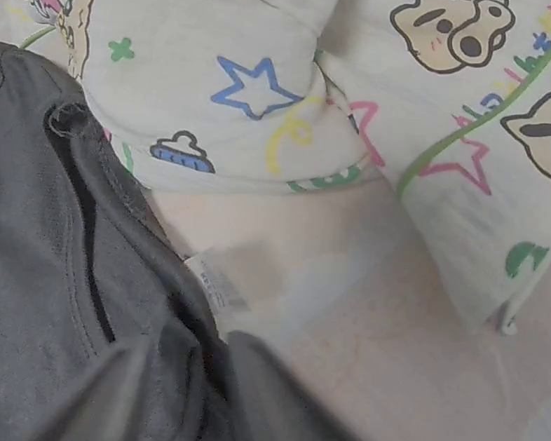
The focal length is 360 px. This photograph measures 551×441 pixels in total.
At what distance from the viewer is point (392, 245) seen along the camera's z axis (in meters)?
0.113

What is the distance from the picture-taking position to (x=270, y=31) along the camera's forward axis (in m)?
0.089

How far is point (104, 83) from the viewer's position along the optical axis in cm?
9.3

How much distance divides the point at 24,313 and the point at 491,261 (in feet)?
0.542

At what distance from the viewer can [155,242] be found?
0.387 feet

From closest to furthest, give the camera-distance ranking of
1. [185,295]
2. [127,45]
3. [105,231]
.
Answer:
[127,45] → [185,295] → [105,231]

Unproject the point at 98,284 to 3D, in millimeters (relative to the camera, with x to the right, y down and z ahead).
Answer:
(-66, 26, 129)

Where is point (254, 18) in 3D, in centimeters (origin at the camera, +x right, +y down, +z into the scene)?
(-0.4, -5.3, 8.7)

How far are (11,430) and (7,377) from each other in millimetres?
23

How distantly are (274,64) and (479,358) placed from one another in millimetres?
99

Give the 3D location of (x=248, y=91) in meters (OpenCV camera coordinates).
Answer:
(-0.007, -0.037, 0.102)

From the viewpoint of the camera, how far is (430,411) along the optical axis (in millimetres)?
98

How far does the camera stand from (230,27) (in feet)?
0.293

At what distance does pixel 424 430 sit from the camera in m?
0.097

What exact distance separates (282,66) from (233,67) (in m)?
0.014

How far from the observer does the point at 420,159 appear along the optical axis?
96 mm

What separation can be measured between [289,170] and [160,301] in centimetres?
6.2

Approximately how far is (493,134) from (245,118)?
0.243 ft

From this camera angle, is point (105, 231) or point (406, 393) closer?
point (406, 393)

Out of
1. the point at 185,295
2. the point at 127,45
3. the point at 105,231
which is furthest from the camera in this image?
the point at 105,231

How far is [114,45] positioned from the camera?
8.9 centimetres

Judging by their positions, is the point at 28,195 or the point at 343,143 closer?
the point at 343,143
